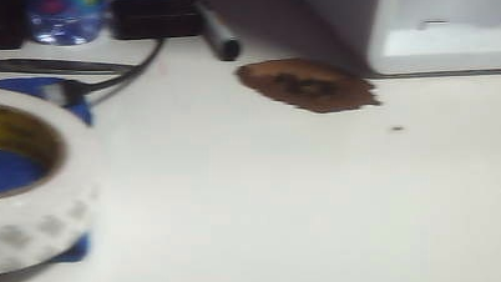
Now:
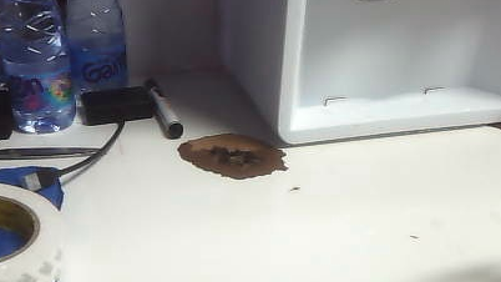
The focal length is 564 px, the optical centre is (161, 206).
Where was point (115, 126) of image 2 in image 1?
[153, 42]
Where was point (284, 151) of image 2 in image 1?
[373, 83]
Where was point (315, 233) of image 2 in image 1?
[433, 187]
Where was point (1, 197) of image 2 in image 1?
[13, 109]
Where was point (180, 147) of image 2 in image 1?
[236, 71]
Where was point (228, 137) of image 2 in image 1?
[297, 63]
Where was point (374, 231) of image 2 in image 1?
out of view
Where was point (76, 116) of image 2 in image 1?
[104, 28]
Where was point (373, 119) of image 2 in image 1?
[487, 48]
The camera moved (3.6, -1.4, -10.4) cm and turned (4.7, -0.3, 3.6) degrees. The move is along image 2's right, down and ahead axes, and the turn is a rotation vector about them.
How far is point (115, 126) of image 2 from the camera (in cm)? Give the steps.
Same point in image 1: (153, 42)
Lens distortion: small
Without the rotation = (153, 42) rotated by (-4.7, 0.3, -3.6) degrees = (147, 92)
Disparity in y = 92 - 126 = -34 px
Pixels from centre = 92 - 206 = -114 px
Depth = (focal length × move down - pixels from centre × move ahead) / disparity = (564 × (-1.4) - (-114) × (-10.4)) / (-34) = (-789.6 - 1185.6) / (-34) = -1975.2 / (-34) = 58.1 cm
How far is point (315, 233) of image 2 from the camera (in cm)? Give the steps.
Same point in image 1: (433, 187)
Lens distortion: small
Without the rotation = (433, 187) rotated by (-4.7, 0.3, -3.6) degrees = (436, 216)
Disparity in x = 436 - 315 = 121 px
Pixels from centre = 436 - 161 = 275 px
Depth = (focal length × move right - pixels from centre × move ahead) / disparity = (564 × 3.6 - 275 × (-10.4)) / 121 = (2030.4 - (-2860)) / 121 = 4890.4 / 121 = 40.4 cm
